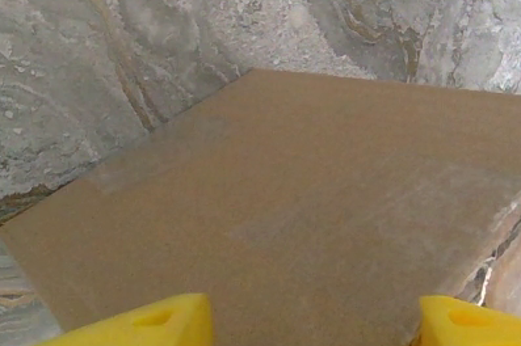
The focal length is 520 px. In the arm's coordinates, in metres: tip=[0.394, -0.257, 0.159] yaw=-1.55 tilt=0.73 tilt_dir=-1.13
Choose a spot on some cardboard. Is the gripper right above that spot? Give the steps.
Cardboard: pixel (319, 202)
Where the gripper would land: (221, 263)
Error right in the image ≈ 0.028 m
Error up in the image ≈ 0.008 m
Image right, in the arm's axes = (cos(yaw), sin(yaw)) = (cos(-1.55), sin(-1.55)) = (0.021, -1.000)
Image up, in the arm's axes = (-sin(yaw), cos(yaw)) = (1.000, 0.021)
Move = error right * image right + error up * image up = 0.028 * (0.021, -1.000) + 0.008 * (1.000, 0.021) = (0.009, -0.028) m
New position = tip + move = (0.394, -0.257) + (0.009, -0.028) = (0.403, -0.285) m
Distance to move = sqrt(0.009^2 + (-0.028)^2) = 0.029 m
Lined up (within 0.02 m)? 0.029 >= 0.02, so no
